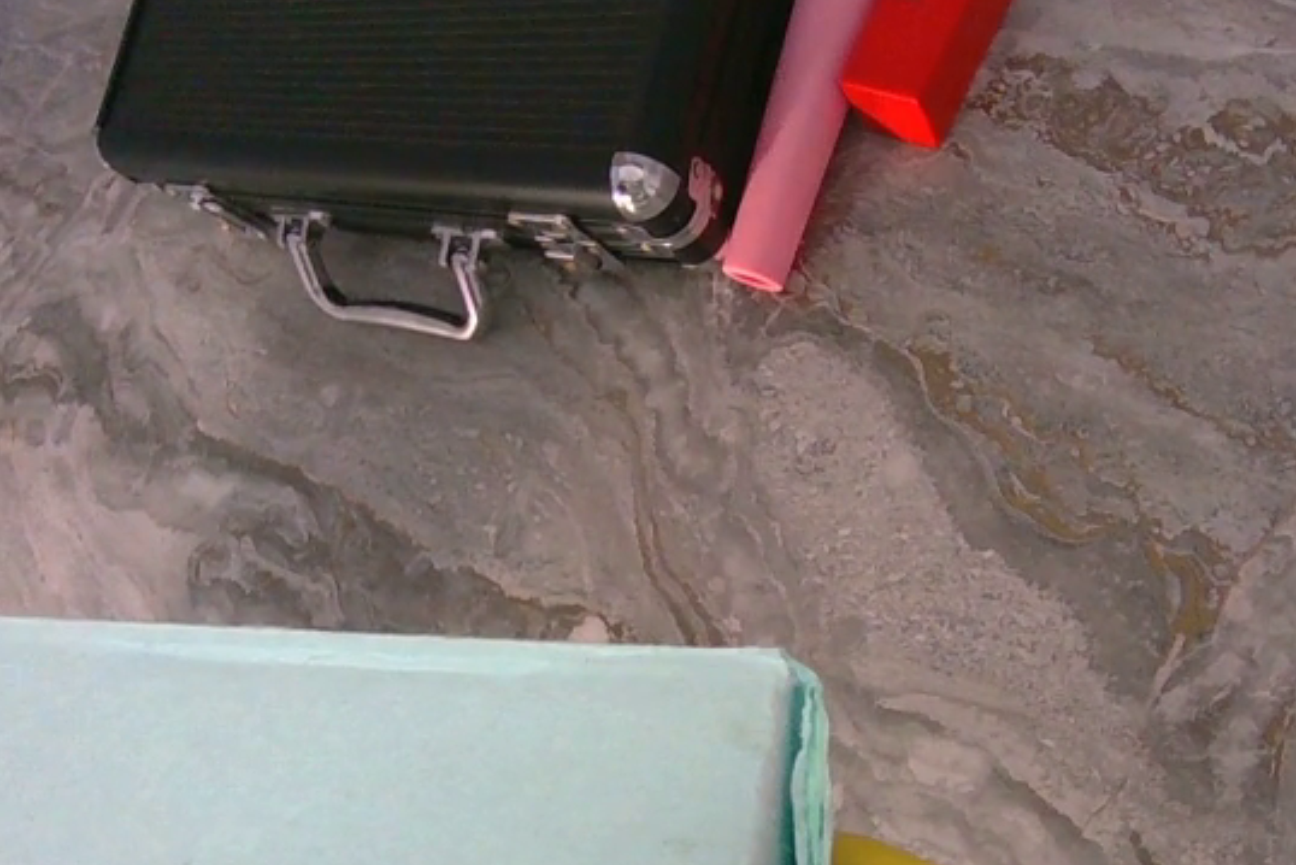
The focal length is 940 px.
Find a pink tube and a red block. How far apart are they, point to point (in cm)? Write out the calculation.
Pink tube: at (805, 112), depth ~ 30.7 cm
Red block: at (940, 8), depth ~ 28.9 cm
Gap in the image plane ~ 4.8 cm
Depth gap = 30.7 - 28.9 = 1.8 cm
Distance = sqrt(gap in the image plane**2 + depth gap**2) = sqrt(4.8**2 + 1.8**2) = 5.1 cm
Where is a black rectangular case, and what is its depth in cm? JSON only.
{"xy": [564, 104], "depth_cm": 29.7}
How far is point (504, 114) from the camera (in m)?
0.31
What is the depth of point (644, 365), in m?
0.35
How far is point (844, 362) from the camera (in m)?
0.32
